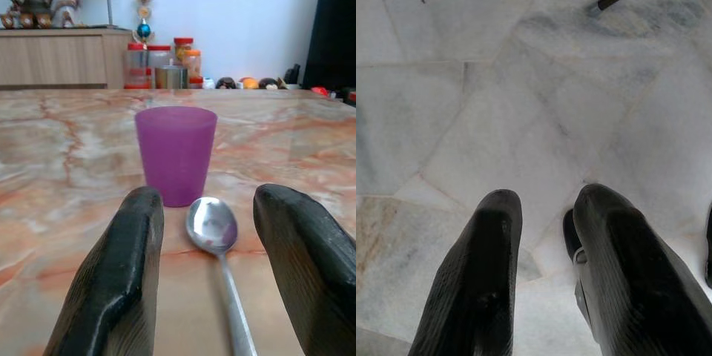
Please compute the straight-line distance between pixel (372, 195) and the grey marble floor at (435, 111). Reply in plain English. Going straight from pixel (372, 195) to the grey marble floor at (435, 111) covers 0.255 m.
How far does pixel (457, 144) lie from the point of view of this shot? Reply in plain English. Looking through the camera, pixel (457, 144) is about 0.696 m away.
Depth of the grey marble floor at (435, 111) from the viewer? Reply in plain English. From the viewpoint of this photo, the grey marble floor at (435, 111) is 0.704 m away.
What distance is pixel (538, 14) from the camera at? Reply in plain English. Pixel (538, 14) sits 0.681 m from the camera.
Find the depth of pixel (372, 195). Reply in plain English. The distance between the lens and pixel (372, 195) is 0.721 m.
How far off is pixel (538, 14) from pixel (538, 308)? Reply in plain English. Measured point to point, pixel (538, 308) and pixel (538, 14) are 0.660 m apart.
